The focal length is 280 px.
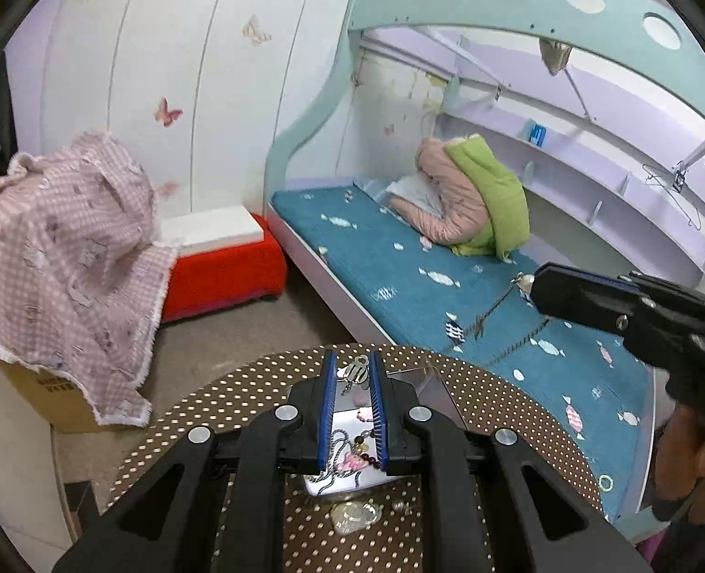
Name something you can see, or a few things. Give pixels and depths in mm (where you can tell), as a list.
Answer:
- silver pendant (356,374)
- dotted table (241,396): 260 mm

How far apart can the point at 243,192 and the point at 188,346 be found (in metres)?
0.778

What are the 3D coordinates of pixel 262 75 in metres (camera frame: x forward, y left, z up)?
(0.953, 0.400, 0.935)

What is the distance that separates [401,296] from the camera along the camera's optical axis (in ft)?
3.013

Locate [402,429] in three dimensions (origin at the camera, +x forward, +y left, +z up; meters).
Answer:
(0.075, -0.015, -0.042)

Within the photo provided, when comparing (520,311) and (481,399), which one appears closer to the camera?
(481,399)

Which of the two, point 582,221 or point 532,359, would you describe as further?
point 582,221

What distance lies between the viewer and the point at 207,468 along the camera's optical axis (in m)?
0.055

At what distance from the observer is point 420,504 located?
20.3 centimetres

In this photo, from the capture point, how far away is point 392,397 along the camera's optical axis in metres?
0.089

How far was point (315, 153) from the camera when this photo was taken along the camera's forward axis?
1368mm

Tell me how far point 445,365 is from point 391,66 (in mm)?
1606

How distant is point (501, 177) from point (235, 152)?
1.264m

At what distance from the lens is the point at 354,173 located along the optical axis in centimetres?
159.3

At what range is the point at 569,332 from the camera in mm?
954

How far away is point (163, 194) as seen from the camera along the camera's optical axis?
3.371ft

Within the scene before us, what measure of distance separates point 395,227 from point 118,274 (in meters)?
1.199

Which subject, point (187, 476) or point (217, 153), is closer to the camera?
point (187, 476)
